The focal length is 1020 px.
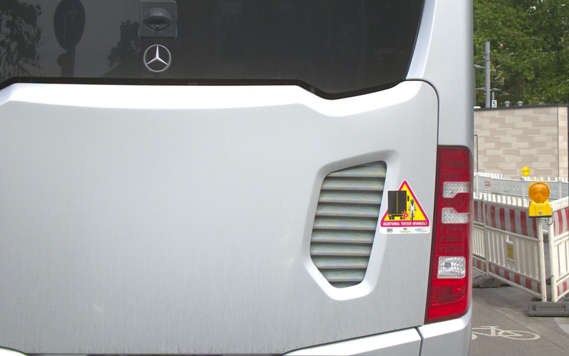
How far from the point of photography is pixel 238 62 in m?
3.86

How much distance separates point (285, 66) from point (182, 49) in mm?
395

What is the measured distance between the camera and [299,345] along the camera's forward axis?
3.82m

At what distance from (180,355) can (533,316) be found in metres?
6.91

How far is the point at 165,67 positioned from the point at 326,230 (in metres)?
0.86

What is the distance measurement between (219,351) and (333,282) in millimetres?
504

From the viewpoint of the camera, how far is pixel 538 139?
27970 millimetres

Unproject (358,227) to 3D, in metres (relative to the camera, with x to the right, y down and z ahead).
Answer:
(0.29, 0.20, 3.85)

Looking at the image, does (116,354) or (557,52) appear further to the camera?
(557,52)

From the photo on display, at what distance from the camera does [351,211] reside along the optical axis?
3.90 m

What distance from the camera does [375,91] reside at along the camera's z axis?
3.87 m

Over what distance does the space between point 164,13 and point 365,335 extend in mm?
1429

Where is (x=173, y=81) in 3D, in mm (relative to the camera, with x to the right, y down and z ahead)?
(-410, -347, 3816)

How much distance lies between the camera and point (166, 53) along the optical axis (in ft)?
12.6

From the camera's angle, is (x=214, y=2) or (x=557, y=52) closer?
(x=214, y=2)

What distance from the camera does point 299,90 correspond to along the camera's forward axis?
3.80m

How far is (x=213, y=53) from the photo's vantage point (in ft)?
12.5

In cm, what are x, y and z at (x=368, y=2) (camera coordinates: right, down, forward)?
(33, -65, 387)

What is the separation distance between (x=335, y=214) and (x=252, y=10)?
827 millimetres

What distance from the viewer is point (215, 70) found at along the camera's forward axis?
3.85 metres
